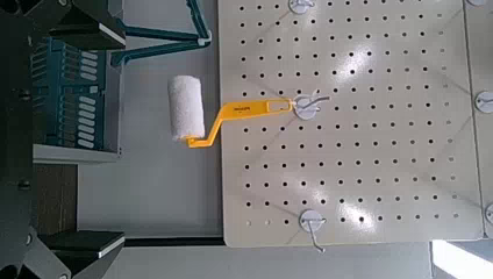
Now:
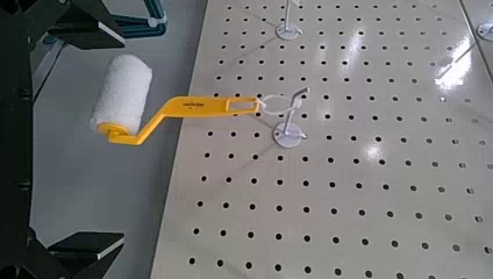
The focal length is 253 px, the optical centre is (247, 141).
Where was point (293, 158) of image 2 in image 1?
[310, 127]
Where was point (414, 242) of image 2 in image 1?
[390, 178]
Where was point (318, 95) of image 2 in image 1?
[327, 71]
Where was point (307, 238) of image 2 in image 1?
[322, 183]
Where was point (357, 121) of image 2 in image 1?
[358, 93]
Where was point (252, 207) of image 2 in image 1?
[284, 165]
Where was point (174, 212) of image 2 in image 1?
[230, 174]
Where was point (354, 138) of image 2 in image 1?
[355, 108]
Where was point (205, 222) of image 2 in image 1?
[252, 179]
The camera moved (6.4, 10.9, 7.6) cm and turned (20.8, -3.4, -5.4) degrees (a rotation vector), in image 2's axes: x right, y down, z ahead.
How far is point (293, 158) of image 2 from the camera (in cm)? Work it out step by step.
Same point in image 1: (310, 127)
Lens distortion: small
Without the rotation = (310, 127) rotated by (-20.8, 3.4, 5.4) degrees = (327, 229)
Disparity in y = 229 - 158 = 71 px
Pixels from centre = 229 - 141 = 88 px
Depth = (focal length × move down - pixels from centre × move ahead) / disparity = (253 × 10.9 - 88 × 7.6) / 71 = (2757.7 - 668.8) / 71 = 2088.9 / 71 = 29.4 cm
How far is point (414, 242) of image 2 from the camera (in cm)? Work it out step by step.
Same point in image 1: (390, 178)
Lens distortion: small
Without the rotation = (390, 178) rotated by (-20.8, 3.4, 5.4) degrees = (424, 304)
Disparity in y = 304 - 242 = 62 px
Pixels from centre = 304 - 141 = 163 px
Depth = (focal length × move down - pixels from centre × move ahead) / disparity = (253 × 10.9 - 163 × 7.6) / 62 = (2757.7 - 1238.8) / 62 = 1518.9 / 62 = 24.5 cm
